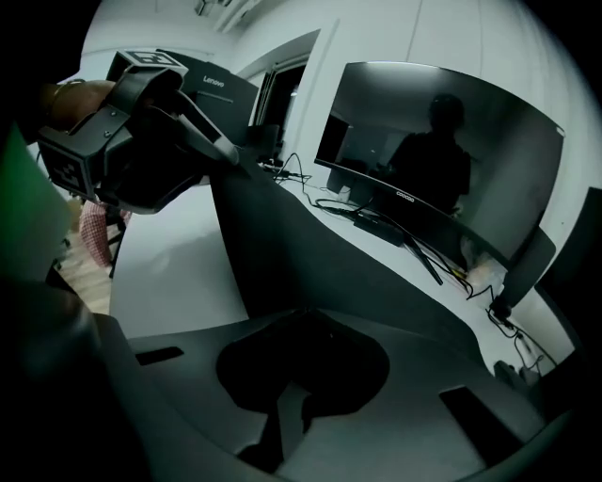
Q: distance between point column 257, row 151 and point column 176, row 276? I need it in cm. About 94.8 cm
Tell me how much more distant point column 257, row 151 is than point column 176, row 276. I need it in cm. About 70.2 cm
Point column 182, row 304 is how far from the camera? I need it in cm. About 9.3 cm
